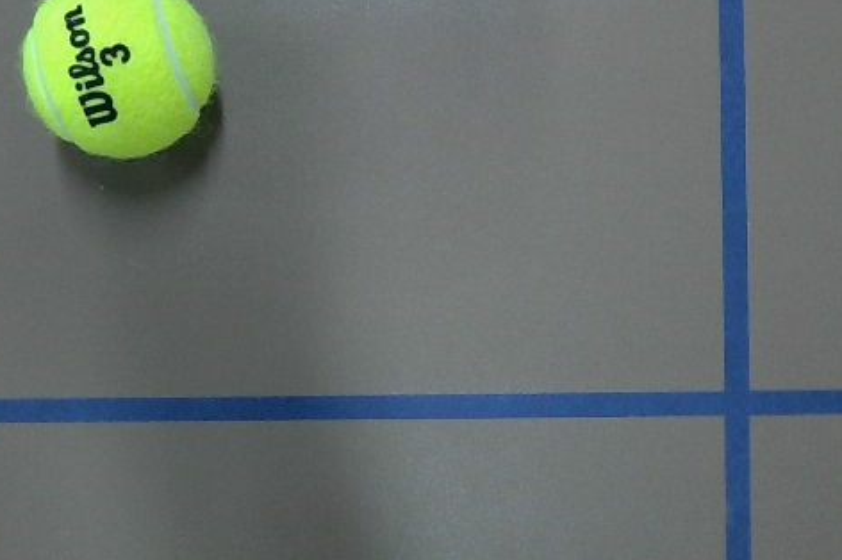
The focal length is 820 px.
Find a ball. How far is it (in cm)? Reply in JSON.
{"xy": [118, 57], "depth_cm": 27.8}
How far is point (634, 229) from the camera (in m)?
0.336
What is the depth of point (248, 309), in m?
0.341
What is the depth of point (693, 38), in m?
0.336
